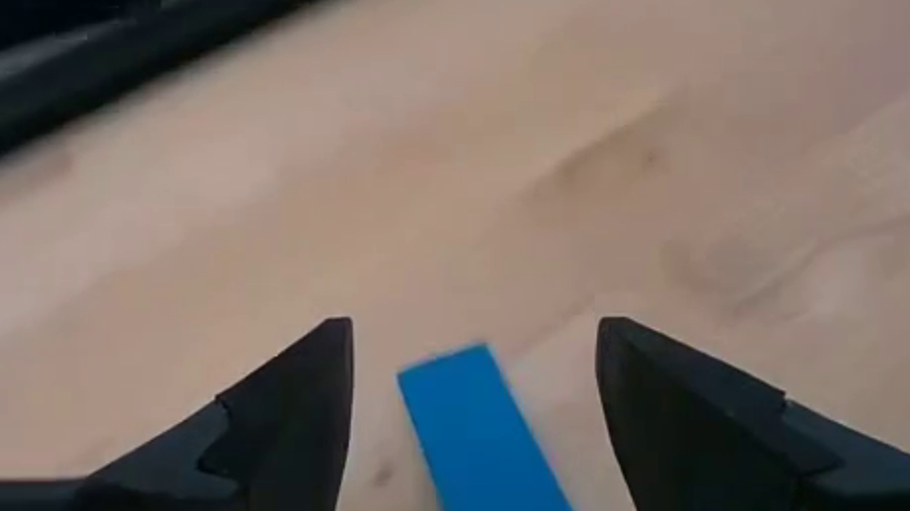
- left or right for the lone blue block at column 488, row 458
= right
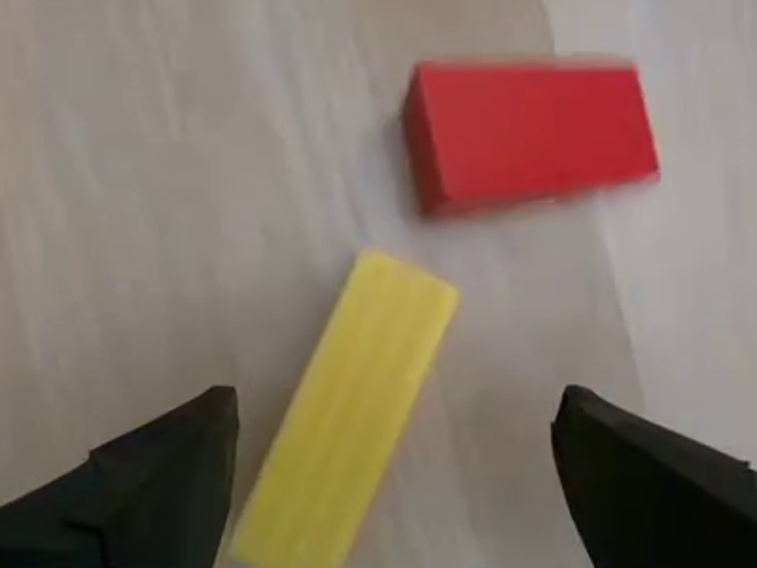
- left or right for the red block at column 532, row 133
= right
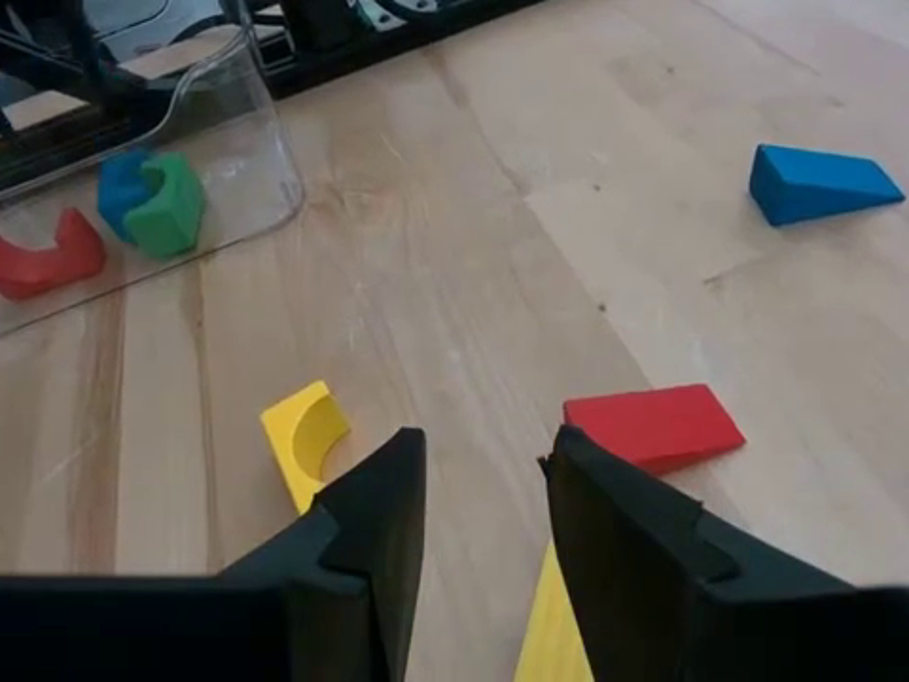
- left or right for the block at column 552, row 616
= right
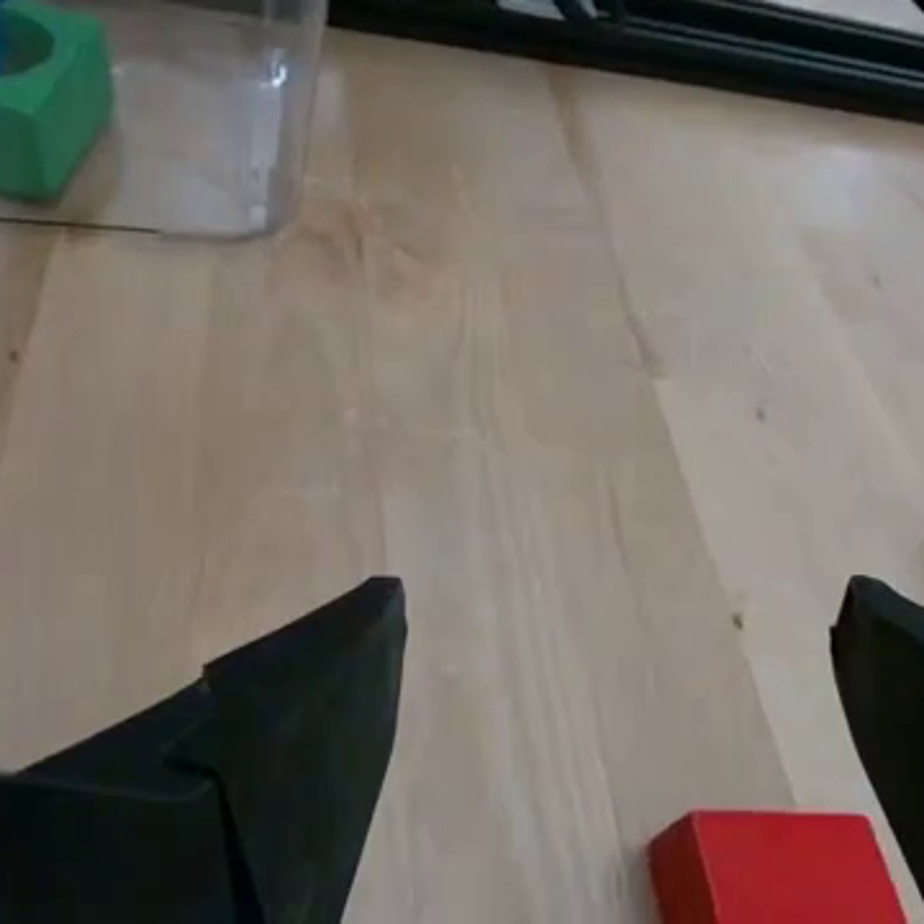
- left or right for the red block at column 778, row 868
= right
